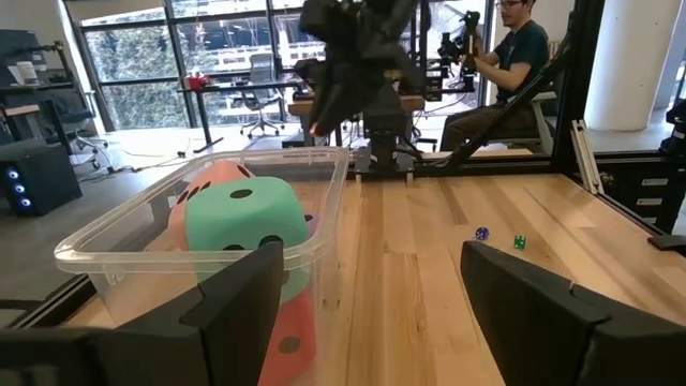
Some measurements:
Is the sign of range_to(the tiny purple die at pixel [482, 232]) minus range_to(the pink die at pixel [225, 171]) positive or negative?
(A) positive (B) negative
A
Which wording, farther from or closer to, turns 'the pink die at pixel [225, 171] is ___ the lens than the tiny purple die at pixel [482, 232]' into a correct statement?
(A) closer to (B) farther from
A
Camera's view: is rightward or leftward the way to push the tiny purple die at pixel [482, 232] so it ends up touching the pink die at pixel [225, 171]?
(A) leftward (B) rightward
A
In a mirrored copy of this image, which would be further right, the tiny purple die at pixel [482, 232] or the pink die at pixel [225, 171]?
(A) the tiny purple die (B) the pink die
B
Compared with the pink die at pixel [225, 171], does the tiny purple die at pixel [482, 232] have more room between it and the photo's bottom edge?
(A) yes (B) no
B
